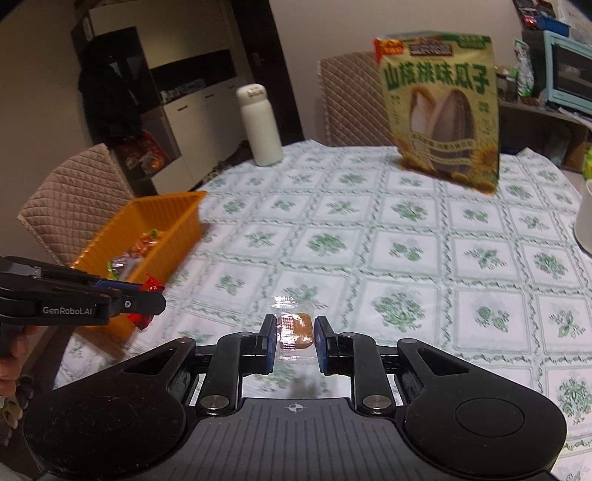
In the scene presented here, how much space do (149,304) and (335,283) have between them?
193mm

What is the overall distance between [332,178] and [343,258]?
0.691 feet

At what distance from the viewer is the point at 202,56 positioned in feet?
6.922

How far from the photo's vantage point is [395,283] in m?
0.282

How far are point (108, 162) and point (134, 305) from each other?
37.17 inches

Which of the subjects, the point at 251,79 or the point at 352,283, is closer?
the point at 352,283

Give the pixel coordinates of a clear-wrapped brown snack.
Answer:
[296, 329]

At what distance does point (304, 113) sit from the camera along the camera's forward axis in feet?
4.421

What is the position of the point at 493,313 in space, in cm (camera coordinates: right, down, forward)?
(19.6, 5.7, 22.1)

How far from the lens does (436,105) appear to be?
1.074 feet

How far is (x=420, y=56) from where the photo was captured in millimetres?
292

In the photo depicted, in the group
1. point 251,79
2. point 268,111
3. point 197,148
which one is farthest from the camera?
point 251,79

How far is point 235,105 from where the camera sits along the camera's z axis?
8.635 feet

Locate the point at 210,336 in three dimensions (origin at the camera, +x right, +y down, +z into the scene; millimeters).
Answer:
(-93, 88, 284)

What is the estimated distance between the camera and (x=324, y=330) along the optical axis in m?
0.112

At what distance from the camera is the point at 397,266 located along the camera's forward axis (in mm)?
298

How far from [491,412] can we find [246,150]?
303.9cm

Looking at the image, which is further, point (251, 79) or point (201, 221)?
point (251, 79)
